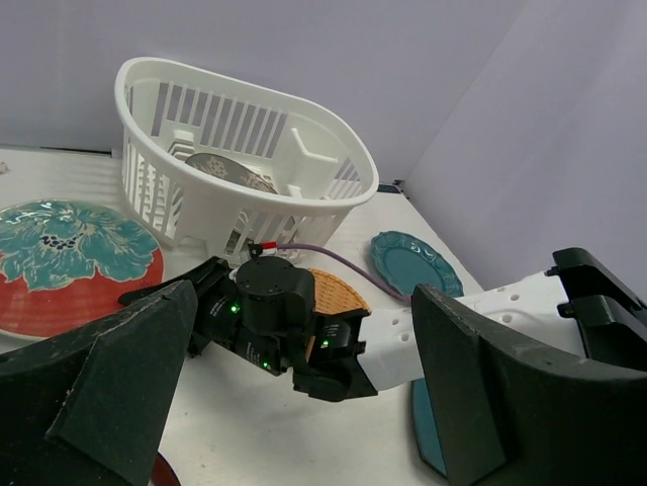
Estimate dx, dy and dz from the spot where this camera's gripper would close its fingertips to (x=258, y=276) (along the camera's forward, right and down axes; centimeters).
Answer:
(21.0, -4.6, 1.0)

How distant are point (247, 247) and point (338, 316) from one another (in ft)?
0.707

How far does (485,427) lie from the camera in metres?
0.084

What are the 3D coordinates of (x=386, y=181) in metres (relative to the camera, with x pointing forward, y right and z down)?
(1.083, 0.194, -0.177)

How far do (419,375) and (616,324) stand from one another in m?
0.156

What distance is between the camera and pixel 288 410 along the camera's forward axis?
46.9cm

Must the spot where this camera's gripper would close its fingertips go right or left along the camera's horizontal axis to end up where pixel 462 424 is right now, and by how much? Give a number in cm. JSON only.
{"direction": "right", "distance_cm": 4.2}

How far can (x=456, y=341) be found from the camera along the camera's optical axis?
101 millimetres

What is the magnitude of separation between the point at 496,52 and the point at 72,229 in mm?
911

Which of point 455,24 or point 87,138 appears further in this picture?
point 455,24

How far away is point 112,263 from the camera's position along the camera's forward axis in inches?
19.62

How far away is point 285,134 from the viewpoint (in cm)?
78.2

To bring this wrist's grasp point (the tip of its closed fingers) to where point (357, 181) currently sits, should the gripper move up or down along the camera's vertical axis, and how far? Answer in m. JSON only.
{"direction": "up", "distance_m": 0.132}

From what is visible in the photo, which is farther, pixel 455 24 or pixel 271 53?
pixel 455 24

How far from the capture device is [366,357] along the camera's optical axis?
0.352m

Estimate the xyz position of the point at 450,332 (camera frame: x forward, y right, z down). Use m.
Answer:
(0.106, 0.036, 0.023)

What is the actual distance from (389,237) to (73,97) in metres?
0.601

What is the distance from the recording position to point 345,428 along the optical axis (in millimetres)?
483

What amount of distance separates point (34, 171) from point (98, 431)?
2.033 ft

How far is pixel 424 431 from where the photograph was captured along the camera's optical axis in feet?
1.642

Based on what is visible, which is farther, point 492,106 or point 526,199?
point 492,106

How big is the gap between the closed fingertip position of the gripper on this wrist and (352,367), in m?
0.233

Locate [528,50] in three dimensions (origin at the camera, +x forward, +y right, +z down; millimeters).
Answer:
(824, 447, -412)

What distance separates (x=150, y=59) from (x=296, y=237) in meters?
0.357

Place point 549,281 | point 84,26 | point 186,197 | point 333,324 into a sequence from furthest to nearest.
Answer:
point 84,26, point 186,197, point 333,324, point 549,281

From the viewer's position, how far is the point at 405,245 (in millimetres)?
823

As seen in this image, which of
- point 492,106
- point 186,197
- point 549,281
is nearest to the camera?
point 549,281
